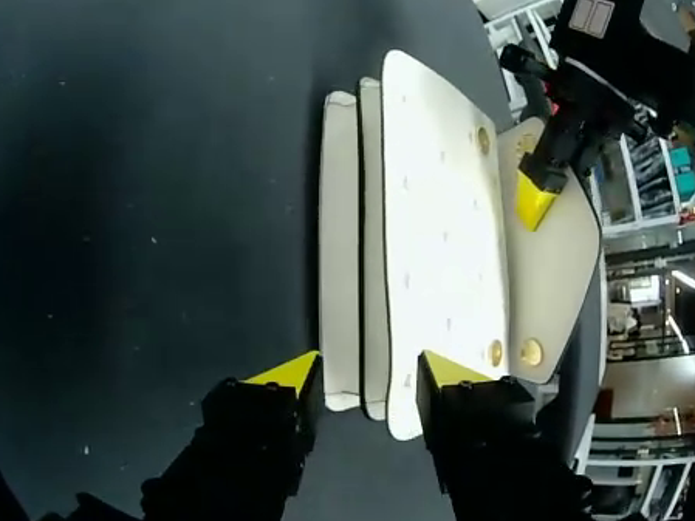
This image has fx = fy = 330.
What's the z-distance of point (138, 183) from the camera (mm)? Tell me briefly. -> The camera is 121 mm from point (138, 183).
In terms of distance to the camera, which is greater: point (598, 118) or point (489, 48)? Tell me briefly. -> The farther one is point (489, 48).
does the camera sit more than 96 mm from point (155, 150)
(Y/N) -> Y
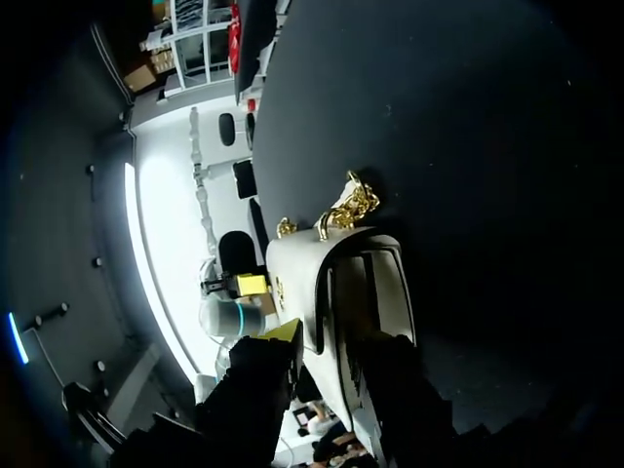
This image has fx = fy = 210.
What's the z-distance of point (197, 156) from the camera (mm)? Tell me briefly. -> The camera is 1758 mm from point (197, 156).
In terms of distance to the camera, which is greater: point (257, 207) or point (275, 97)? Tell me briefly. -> The farther one is point (257, 207).
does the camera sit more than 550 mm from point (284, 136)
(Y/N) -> N
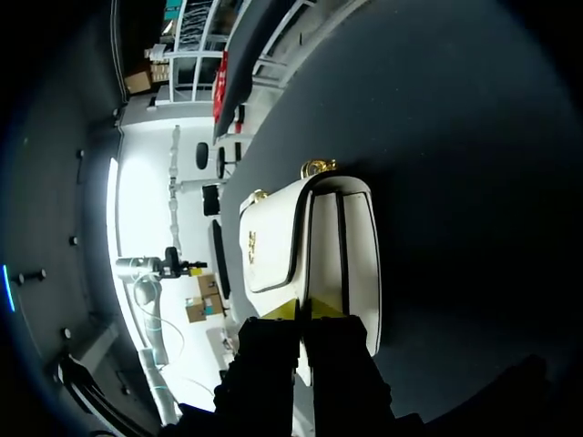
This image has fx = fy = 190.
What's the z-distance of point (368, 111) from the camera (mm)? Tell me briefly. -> The camera is 125 mm from point (368, 111).
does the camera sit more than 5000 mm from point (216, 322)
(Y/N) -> N
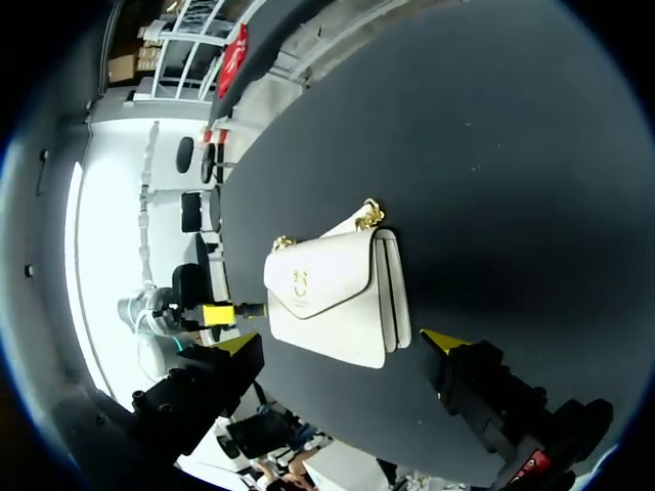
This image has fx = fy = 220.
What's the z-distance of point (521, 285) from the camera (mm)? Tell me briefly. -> The camera is 136 mm from point (521, 285).
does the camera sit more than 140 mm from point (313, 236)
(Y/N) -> Y
